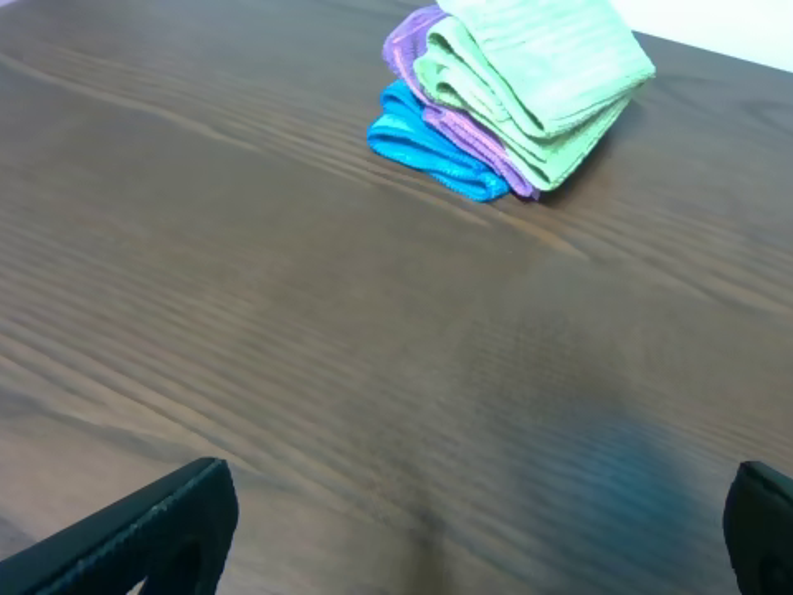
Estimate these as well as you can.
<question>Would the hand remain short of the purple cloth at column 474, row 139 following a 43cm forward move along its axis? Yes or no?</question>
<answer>No.</answer>
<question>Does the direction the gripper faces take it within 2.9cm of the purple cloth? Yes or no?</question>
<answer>Yes.</answer>
